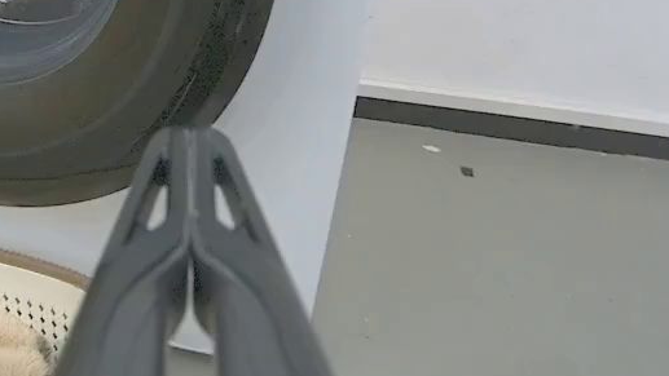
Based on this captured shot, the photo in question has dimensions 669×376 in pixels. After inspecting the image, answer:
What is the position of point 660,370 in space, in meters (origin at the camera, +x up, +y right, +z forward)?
(-0.190, 0.336, 0.788)

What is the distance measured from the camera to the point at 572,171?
3.441ft

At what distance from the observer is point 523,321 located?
2.661 ft

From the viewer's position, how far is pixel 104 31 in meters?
0.415

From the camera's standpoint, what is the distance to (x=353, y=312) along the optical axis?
776 mm

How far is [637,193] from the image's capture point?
3.363ft

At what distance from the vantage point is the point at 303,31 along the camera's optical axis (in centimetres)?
41.9

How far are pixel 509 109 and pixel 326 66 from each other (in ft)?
2.161

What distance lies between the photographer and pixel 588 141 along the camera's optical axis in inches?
42.14

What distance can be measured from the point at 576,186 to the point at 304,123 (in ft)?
2.168

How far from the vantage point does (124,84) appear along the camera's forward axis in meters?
0.426

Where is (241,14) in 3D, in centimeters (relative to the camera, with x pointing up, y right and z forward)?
(10.3, -5.4, 37.0)

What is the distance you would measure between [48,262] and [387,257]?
44.1cm

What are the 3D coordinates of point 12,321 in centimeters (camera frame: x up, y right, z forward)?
(-13.2, -30.6, 57.6)

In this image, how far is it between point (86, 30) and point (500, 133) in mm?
767

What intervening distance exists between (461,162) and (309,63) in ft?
2.069

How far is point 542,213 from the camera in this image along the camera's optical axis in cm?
96.2

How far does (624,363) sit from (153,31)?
0.638 m
